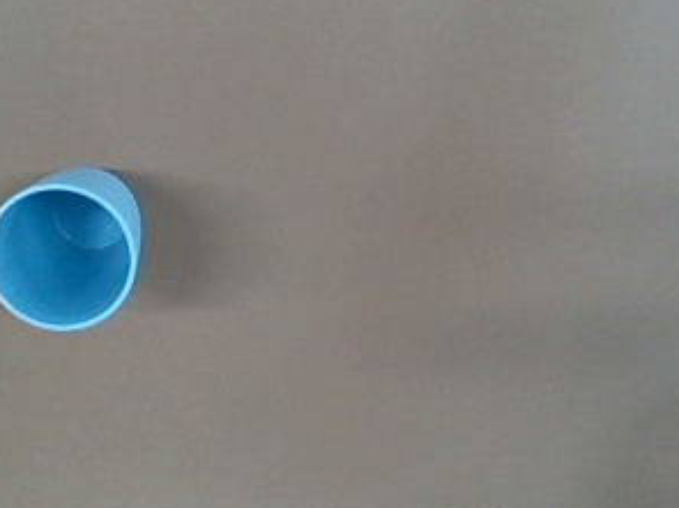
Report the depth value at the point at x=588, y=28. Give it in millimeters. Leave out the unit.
541

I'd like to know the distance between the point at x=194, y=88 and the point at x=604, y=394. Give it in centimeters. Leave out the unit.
33.5

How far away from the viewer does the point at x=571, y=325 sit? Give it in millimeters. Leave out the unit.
596

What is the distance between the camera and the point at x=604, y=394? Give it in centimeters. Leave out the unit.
61.2

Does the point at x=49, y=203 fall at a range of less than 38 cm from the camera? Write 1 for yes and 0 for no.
0

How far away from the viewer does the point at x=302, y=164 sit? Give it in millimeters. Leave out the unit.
550

